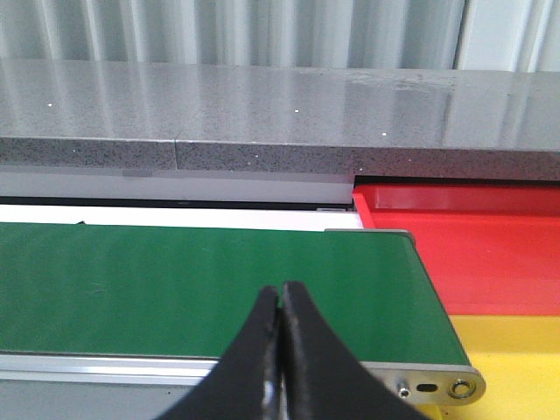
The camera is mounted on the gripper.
If you stretched a string from the belt at <202, 283> straight to pixel <275, 218>, how long would it be?
Answer:
~0.240 m
Report the depth value at pixel <246, 224>.
Answer:
Roughly 0.526 m.
Estimate how far from the lens the red tray at <472, 249> is.
Answer:
Maybe 0.471 m.
Pixel <233, 45> closer than the yellow tray at <516, 359>?
Answer:
no
Q: distance between the yellow tray at <516, 359> and the red tray at <472, 249>?
Answer:
About 0.158 m, straight-line.
